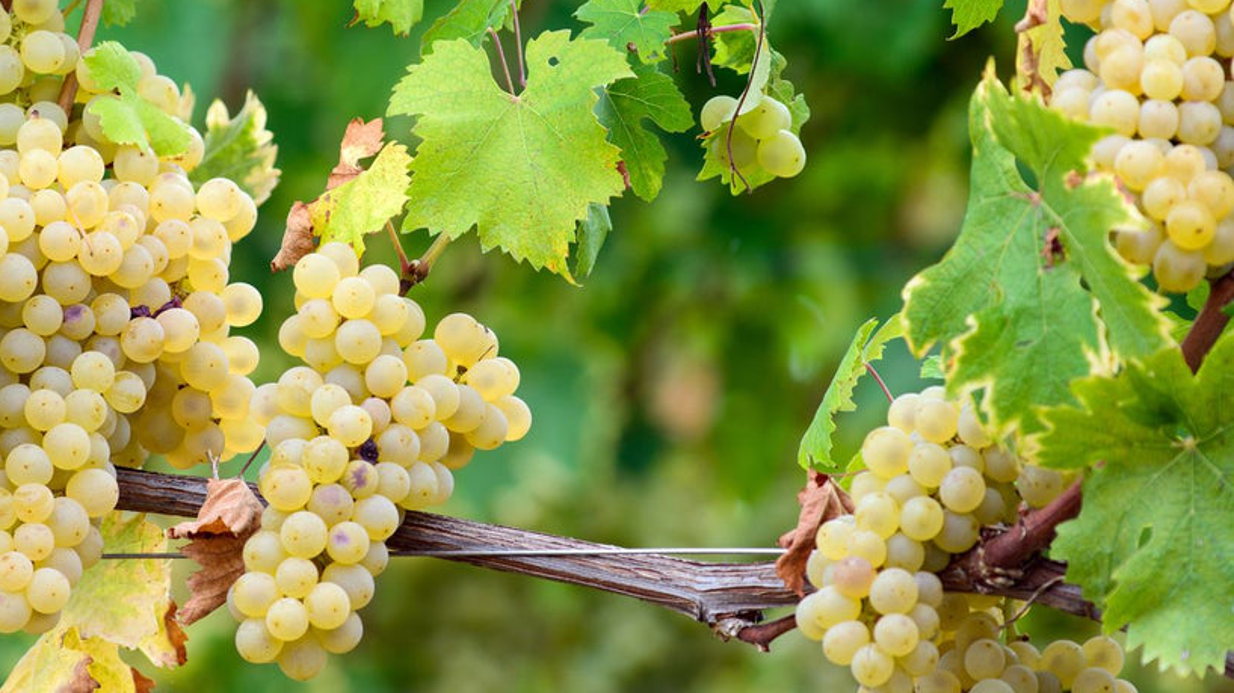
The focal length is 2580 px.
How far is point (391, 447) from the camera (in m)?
1.058
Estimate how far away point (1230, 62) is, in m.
0.961
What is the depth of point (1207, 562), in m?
0.939
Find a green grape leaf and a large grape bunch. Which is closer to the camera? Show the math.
Green grape leaf: at (1032, 267), depth ≈ 93.7 cm
Large grape bunch: at (64, 284), depth ≈ 108.4 cm
Comparison: 93.7 < 108.4
Closer: green grape leaf
